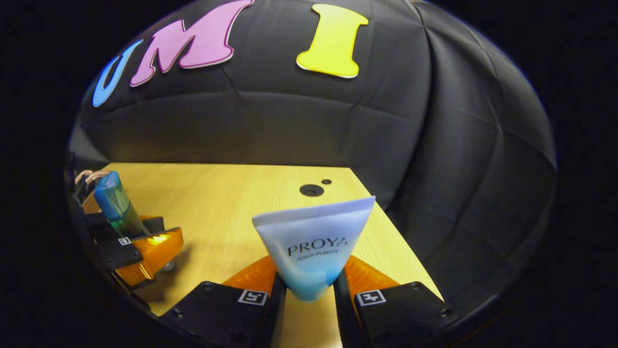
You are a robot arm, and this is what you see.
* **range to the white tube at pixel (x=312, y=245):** 7.5cm
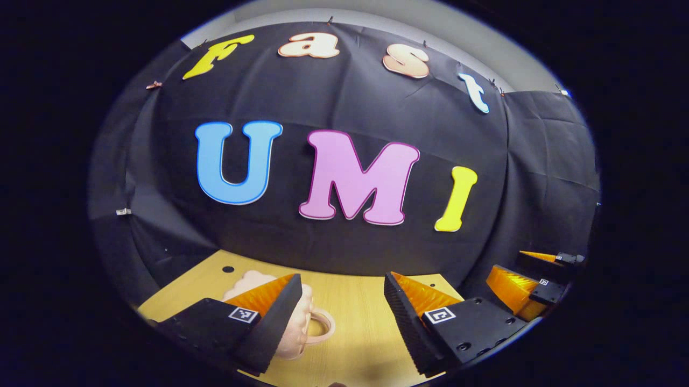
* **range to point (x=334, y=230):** 61.0cm
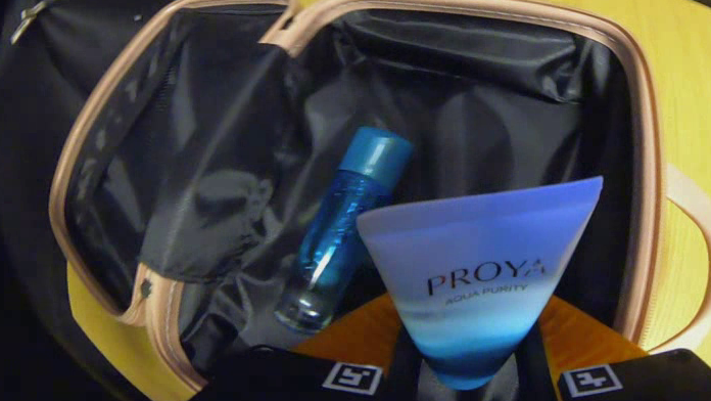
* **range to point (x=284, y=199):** 23.1cm
